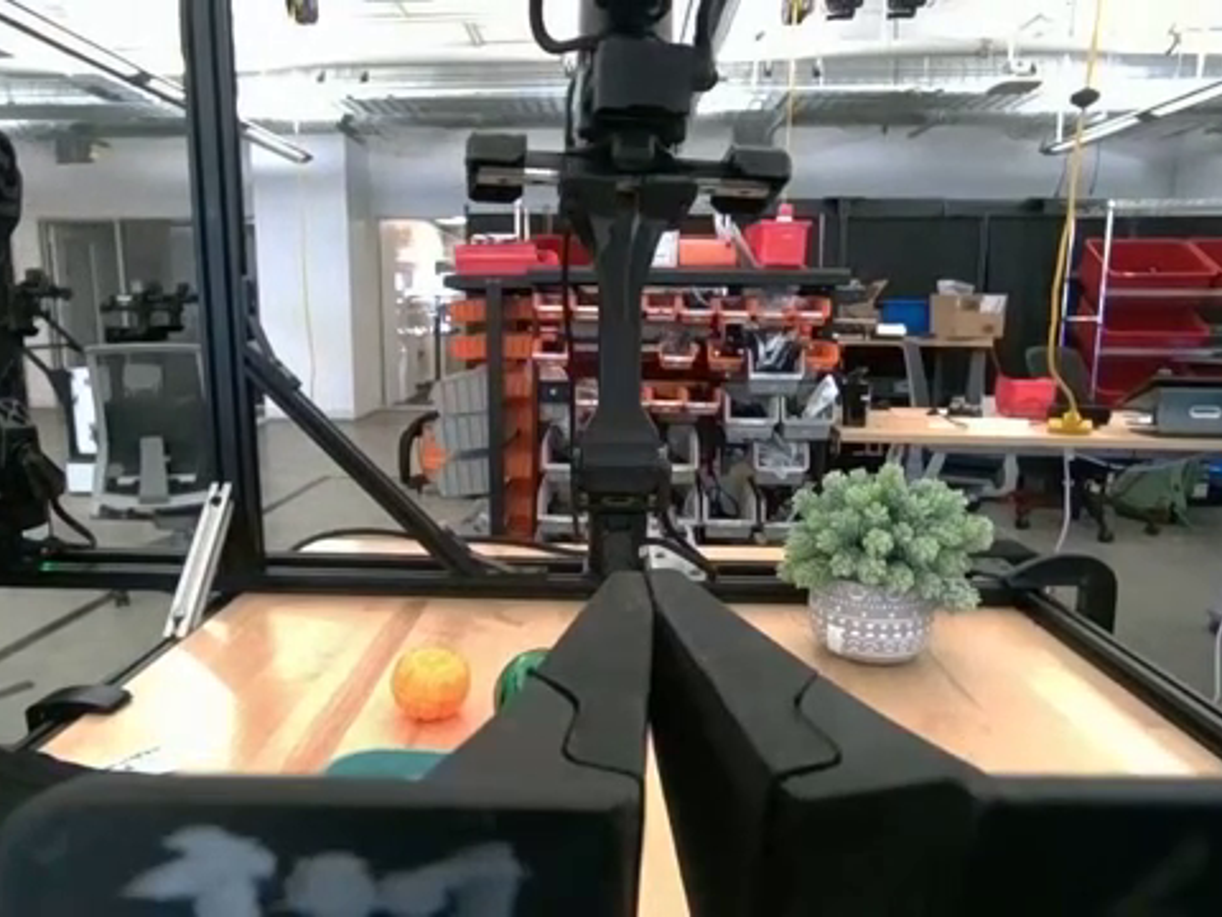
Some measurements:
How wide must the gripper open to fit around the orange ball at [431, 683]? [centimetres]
Looks like 5.1cm.

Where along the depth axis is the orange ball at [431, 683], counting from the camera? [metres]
It's roughly 0.528m from the lens.

